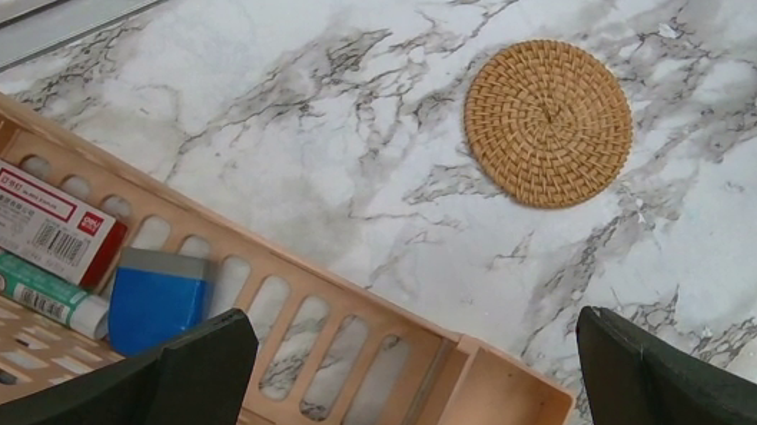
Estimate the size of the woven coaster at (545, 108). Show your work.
Real size ≈ 9.9 cm
Edges: (491, 59), (605, 187)
Apparent size = √((605 − 491)² + (187 − 59)²) = 171 px
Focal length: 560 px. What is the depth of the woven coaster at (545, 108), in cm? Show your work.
Distance = focal length × real size / apparent size = 560 × 9.9 / 171 = 32.4 cm
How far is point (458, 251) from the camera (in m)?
0.313
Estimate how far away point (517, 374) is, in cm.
30.5
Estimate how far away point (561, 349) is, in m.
0.312
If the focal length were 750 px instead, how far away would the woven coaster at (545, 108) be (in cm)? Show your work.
Distance = focal length × real size / apparent size = 750 × 9.9 / 171 = 43.4 cm
